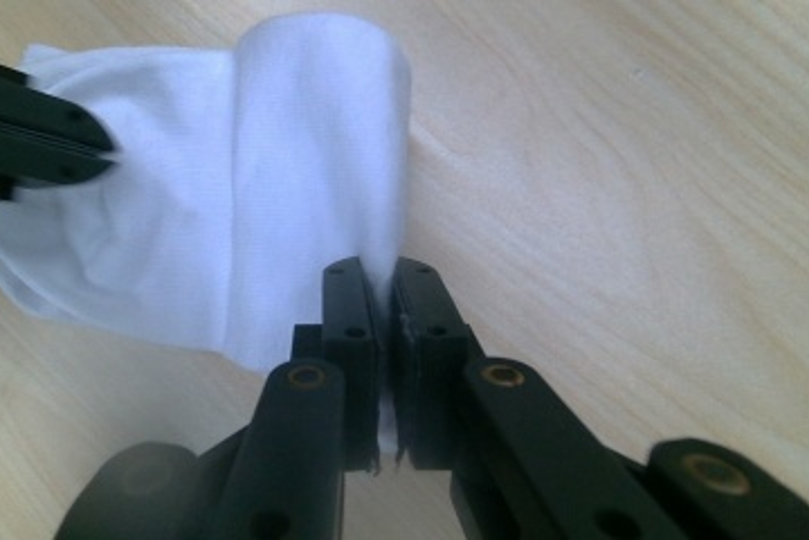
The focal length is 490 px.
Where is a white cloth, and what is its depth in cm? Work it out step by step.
Location: (174, 253)
Endpoints: (167, 344), (179, 47)
Size in pixels = sqrt((179 - 167)^2 + (344 - 47)^2) = 297 px
Real size ≈ 8.6 cm
Distance = focal length * real size / size in pixels = 490 * 8.6 / 297 = 14.2 cm
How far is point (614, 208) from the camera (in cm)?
13.6
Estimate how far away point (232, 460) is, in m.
0.062
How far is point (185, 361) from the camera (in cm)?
15.9
